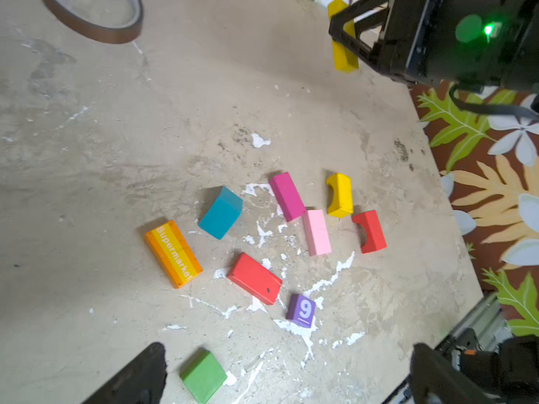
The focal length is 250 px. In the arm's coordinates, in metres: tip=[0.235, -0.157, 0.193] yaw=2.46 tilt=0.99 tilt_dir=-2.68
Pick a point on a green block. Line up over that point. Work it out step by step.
Green block: pixel (202, 377)
Spot straight below the gripper: (180, 343)
Error right in the picture: about 0.021 m
Error up in the picture: about -0.026 m
Picture right, in the arm's axes = (cos(yaw), sin(yaw)) = (cos(2.46), sin(2.46)) = (-0.777, 0.630)
Picture up, in the arm's axes = (-sin(yaw), cos(yaw)) = (-0.630, -0.777)
Move = error right * picture right + error up * picture up = 0.021 * (-0.777, 0.630) + (-0.026) * (-0.630, -0.777) = (0.000, 0.033) m
New position = tip + move = (0.235, -0.157) + (0.000, 0.033) = (0.235, -0.124) m
Length of the move = sqrt(0.000^2 + 0.033^2) = 0.033 m
Lined up before moving (within 0.02 m)? 0.033 >= 0.02, so no
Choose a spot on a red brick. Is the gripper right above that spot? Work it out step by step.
Red brick: pixel (255, 278)
Spot straight below the gripper: (180, 343)
Error right in the picture: about 0.065 m
Error up in the picture: about 0.061 m
Picture right, in the arm's axes = (cos(yaw), sin(yaw)) = (cos(2.46), sin(2.46)) = (-0.777, 0.630)
Picture up, in the arm's axes = (-sin(yaw), cos(yaw)) = (-0.630, -0.777)
Move = error right * picture right + error up * picture up = 0.065 * (-0.777, 0.630) + 0.061 * (-0.630, -0.777) = (-0.089, -0.006) m
New position = tip + move = (0.235, -0.157) + (-0.089, -0.006) = (0.146, -0.163) m
Length of the move = sqrt((-0.089)^2 + (-0.006)^2) = 0.089 m
Lined up (within 0.02 m)? 0.089 >= 0.02, so no
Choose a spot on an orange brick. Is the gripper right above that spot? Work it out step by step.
Orange brick: pixel (173, 253)
Spot straight below the gripper: (180, 343)
Error right in the picture: about -0.022 m
Error up in the picture: about 0.075 m
Picture right, in the arm's axes = (cos(yaw), sin(yaw)) = (cos(2.46), sin(2.46)) = (-0.777, 0.630)
Picture up, in the arm's axes = (-sin(yaw), cos(yaw)) = (-0.630, -0.777)
Move = error right * picture right + error up * picture up = -0.022 * (-0.777, 0.630) + 0.075 * (-0.630, -0.777) = (-0.030, -0.072) m
New position = tip + move = (0.235, -0.157) + (-0.030, -0.072) = (0.205, -0.229) m
Length of the move = sqrt((-0.030)^2 + (-0.072)^2) = 0.078 m
Lined up (within 0.02 m)? 0.078 >= 0.02, so no
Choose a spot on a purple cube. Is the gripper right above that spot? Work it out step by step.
Purple cube: pixel (301, 310)
Spot straight below the gripper: (180, 343)
Error right in the picture: about 0.131 m
Error up in the picture: about 0.031 m
Picture right, in the arm's axes = (cos(yaw), sin(yaw)) = (cos(2.46), sin(2.46)) = (-0.777, 0.630)
Picture up, in the arm's axes = (-sin(yaw), cos(yaw)) = (-0.630, -0.777)
Move = error right * picture right + error up * picture up = 0.131 * (-0.777, 0.630) + 0.031 * (-0.630, -0.777) = (-0.121, 0.058) m
New position = tip + move = (0.235, -0.157) + (-0.121, 0.058) = (0.114, -0.099) m
Length of the move = sqrt((-0.121)^2 + 0.058^2) = 0.134 m
Lined up (within 0.02 m)? 0.134 >= 0.02, so no
